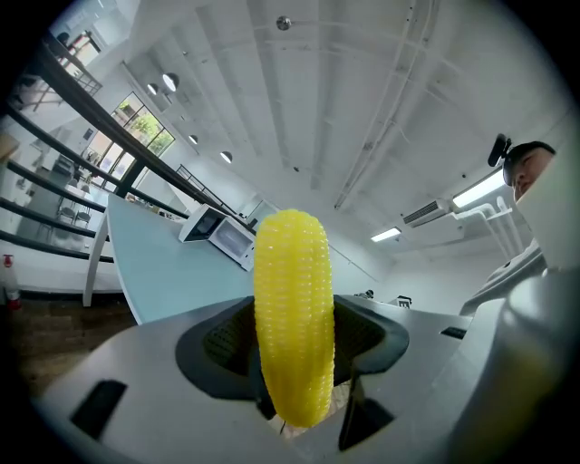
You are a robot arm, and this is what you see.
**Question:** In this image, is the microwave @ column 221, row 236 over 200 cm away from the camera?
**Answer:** No

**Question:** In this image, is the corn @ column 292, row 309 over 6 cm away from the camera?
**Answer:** Yes

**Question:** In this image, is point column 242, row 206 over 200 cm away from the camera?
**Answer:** Yes

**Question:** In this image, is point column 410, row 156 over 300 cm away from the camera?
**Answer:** No

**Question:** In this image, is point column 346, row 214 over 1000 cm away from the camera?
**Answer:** No

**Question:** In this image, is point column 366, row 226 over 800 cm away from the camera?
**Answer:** No

